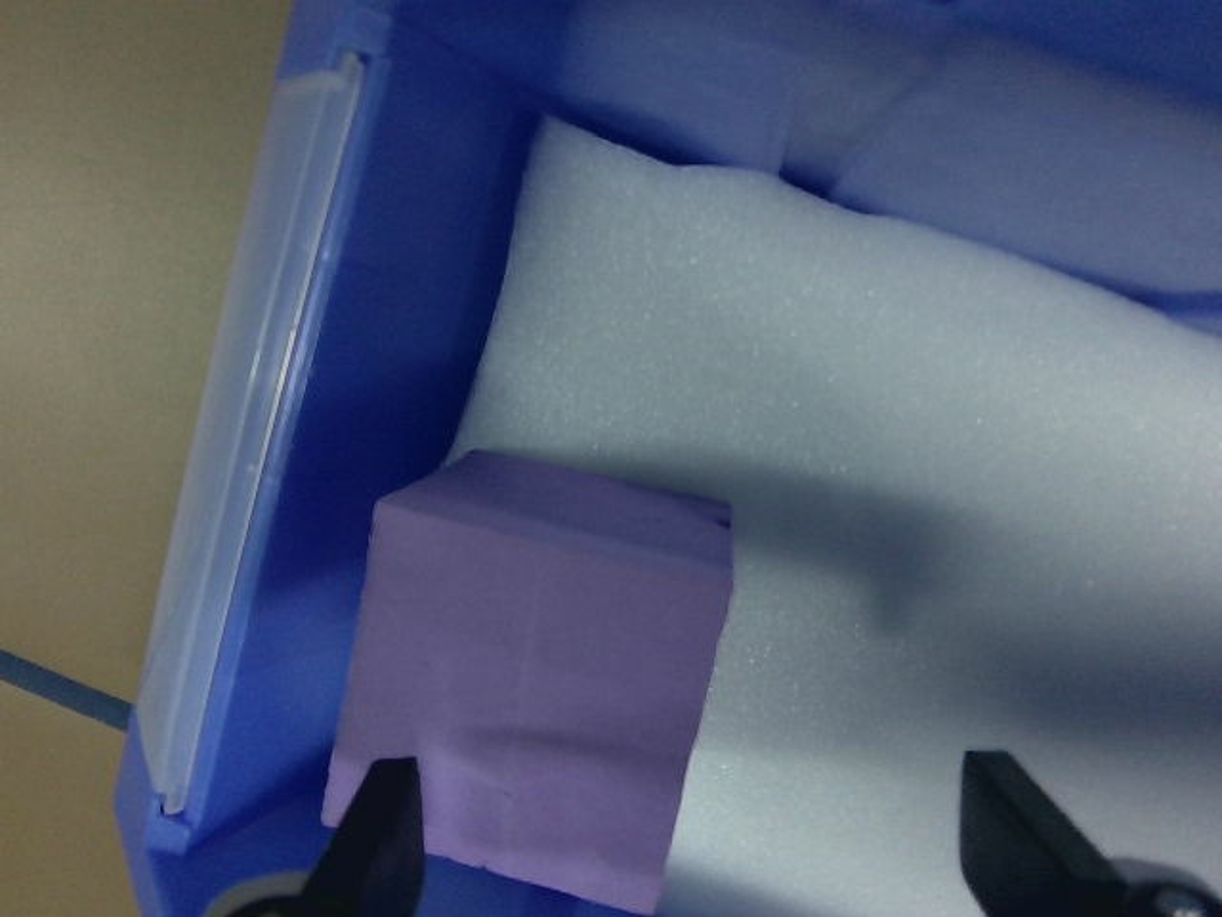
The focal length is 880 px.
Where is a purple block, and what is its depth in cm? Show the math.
Position in the image: (545, 602)
Edges: (358, 632), (699, 712)
Size in the image = sqrt((699 - 358)**2 + (712 - 632)**2) = 350 px
True size ~ 5.8 cm
Distance from the camera = focal length * true size / size in the image = 880 * 5.8 / 350 = 14.6 cm
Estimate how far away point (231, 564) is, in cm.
17.0
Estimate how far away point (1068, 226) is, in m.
0.139
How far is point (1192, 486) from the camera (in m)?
0.185
